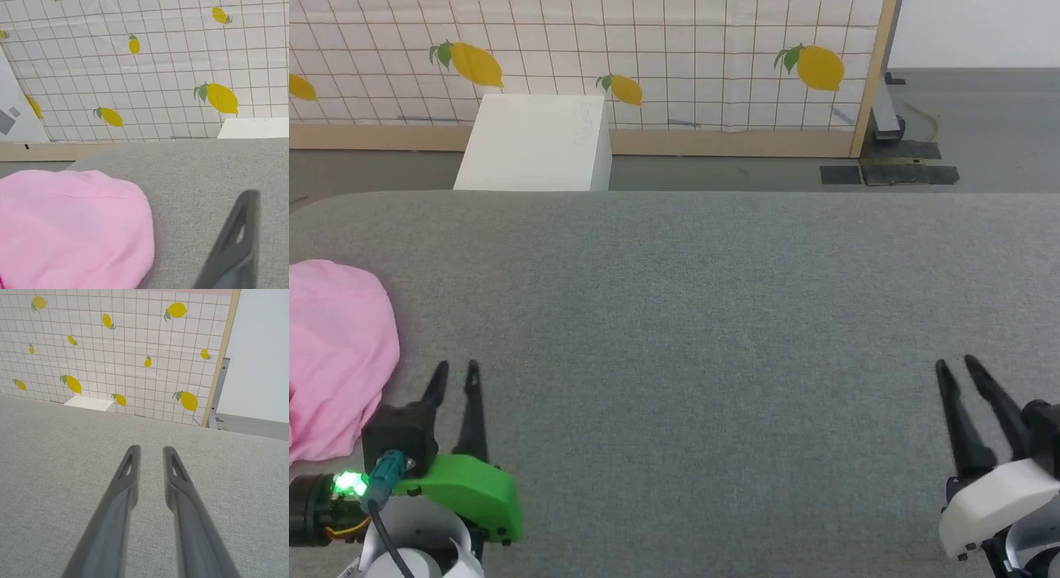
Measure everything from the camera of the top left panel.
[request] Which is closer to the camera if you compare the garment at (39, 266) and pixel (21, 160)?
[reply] Between the garment at (39, 266) and pixel (21, 160), the one closer to the camera is the garment at (39, 266).
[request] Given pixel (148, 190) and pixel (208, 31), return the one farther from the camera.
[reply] Comparing pixel (148, 190) with pixel (208, 31), the object at greater depth is pixel (208, 31).
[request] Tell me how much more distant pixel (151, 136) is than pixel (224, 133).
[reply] Along the optical axis, pixel (151, 136) lies beyond pixel (224, 133) by 17.7 cm.
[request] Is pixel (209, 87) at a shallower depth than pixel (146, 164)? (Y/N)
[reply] N
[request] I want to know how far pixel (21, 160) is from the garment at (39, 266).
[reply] The Euclidean distance from pixel (21, 160) to the garment at (39, 266) measures 112.6 cm.
